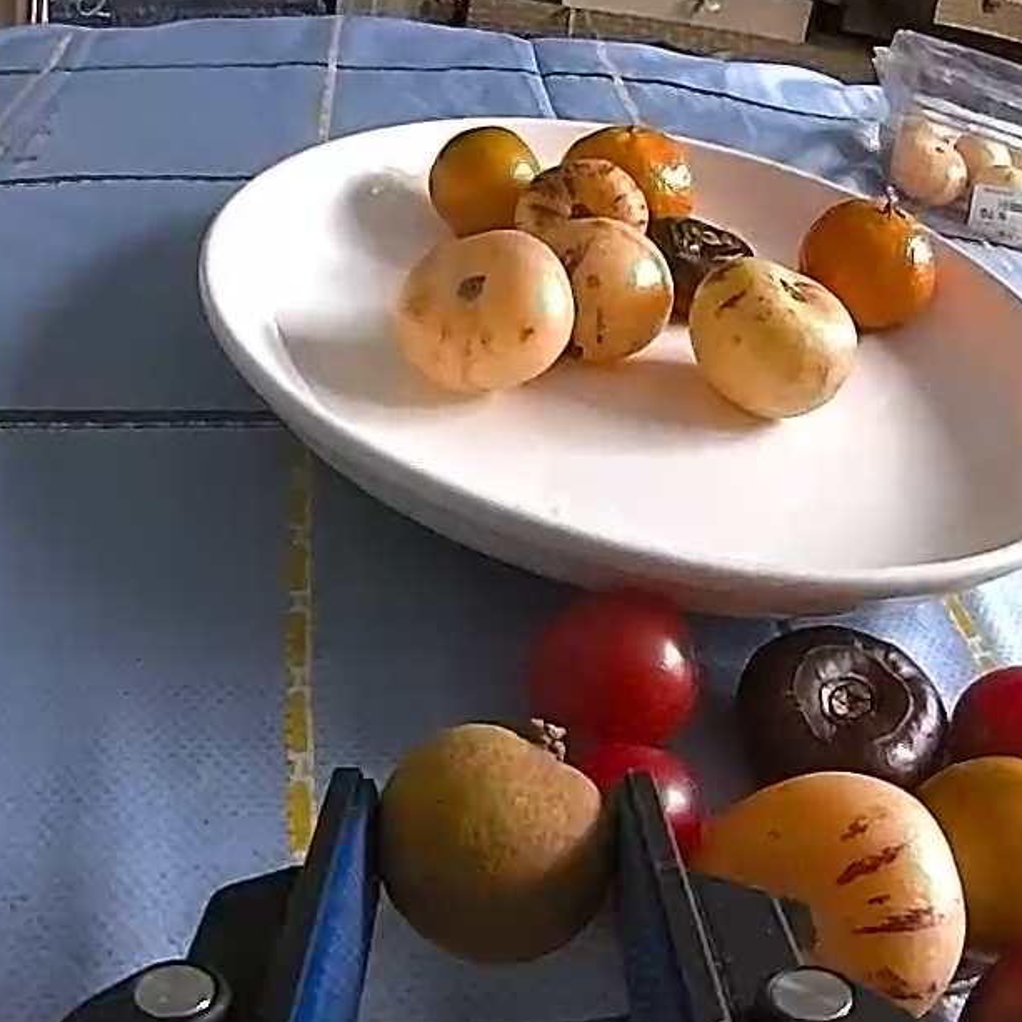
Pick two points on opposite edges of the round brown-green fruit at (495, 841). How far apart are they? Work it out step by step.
Actual size ≈ 2.8 cm
Opposite edges: (490, 964), (501, 724)
Apparent size = √((501 − 490)² + (964 − 724)²) = 240 px
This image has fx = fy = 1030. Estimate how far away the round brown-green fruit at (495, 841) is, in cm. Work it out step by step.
Depth = focal length × actual size ÷ apparent size = 1030 × 2.8 ÷ 240 = 12.0 cm
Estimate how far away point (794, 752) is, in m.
0.180
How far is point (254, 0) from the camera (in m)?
1.184
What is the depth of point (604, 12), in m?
1.212
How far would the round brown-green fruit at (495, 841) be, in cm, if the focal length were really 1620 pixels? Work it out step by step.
Depth = focal length × actual size ÷ apparent size = 1620 × 2.8 ÷ 240 = 18.9 cm
